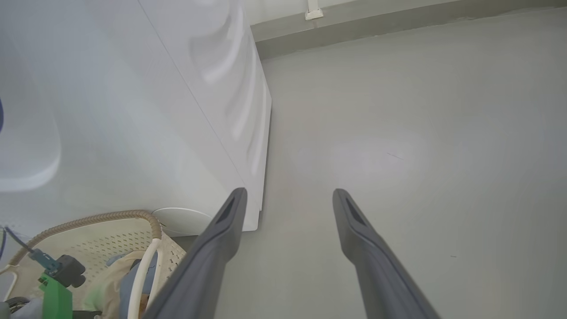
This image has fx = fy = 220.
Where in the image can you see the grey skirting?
(376, 26)
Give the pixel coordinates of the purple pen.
I can't tell, because I don't see any purple pen.
